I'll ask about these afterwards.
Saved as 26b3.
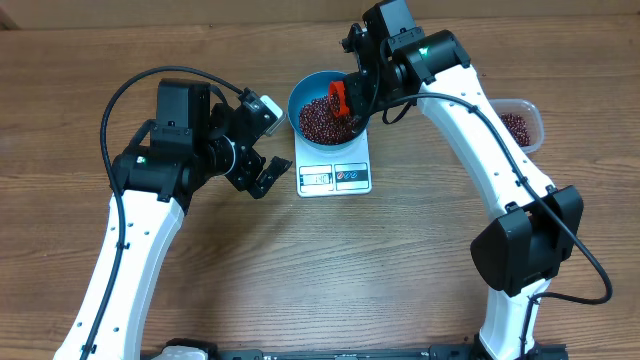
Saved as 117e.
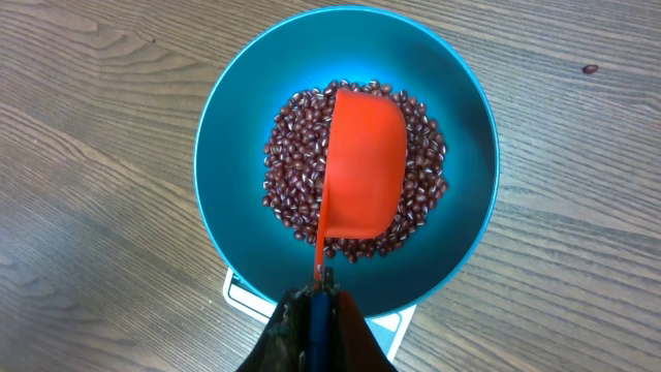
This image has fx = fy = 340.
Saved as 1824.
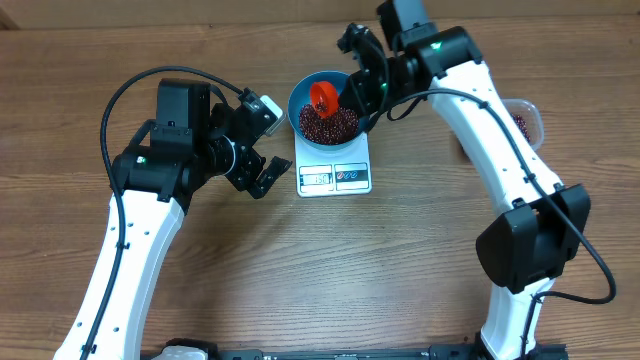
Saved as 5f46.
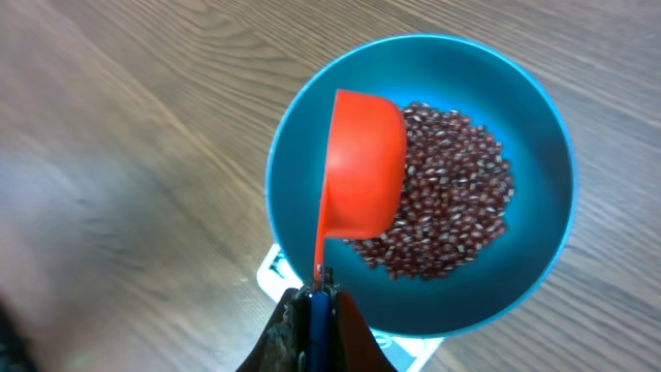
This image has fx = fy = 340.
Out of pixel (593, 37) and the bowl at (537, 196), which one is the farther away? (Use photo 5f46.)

Farther: pixel (593, 37)

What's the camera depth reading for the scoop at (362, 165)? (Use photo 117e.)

Close to 11.9 centimetres.

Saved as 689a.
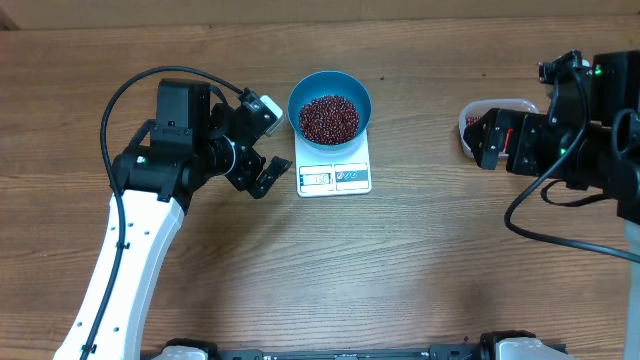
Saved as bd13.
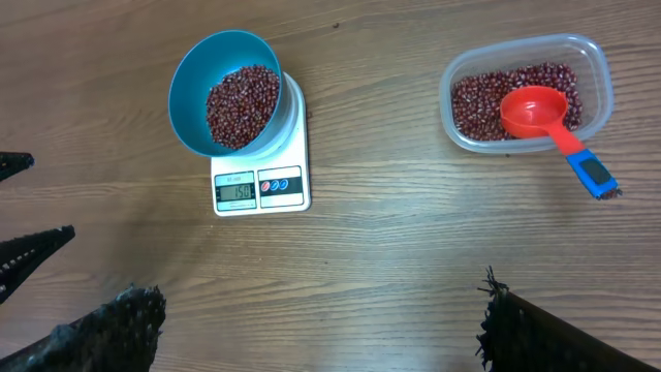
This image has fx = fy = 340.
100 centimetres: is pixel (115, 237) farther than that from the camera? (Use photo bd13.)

No.

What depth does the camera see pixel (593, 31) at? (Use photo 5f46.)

I'd say 24.6 centimetres.

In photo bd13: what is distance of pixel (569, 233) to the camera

The camera is 38.2 centimetres from pixel (569, 233).

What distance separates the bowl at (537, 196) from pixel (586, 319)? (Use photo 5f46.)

Just about 11.4 centimetres.

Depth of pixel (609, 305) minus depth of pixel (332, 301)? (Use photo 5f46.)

Estimated 14.4 centimetres.

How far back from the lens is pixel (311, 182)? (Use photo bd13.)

Around 48.3 centimetres.

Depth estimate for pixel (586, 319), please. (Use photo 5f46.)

Pixel (586, 319) sits about 23.0 centimetres away.

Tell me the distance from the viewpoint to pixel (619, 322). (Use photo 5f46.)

That's 22.4 centimetres.

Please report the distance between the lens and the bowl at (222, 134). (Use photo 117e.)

About 21.2 centimetres.

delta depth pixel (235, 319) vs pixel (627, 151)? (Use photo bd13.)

11.5 centimetres, approximately.

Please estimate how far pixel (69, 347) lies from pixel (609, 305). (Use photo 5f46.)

It's about 55.1 centimetres.

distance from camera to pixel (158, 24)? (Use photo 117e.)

About 32.8 centimetres from the camera.

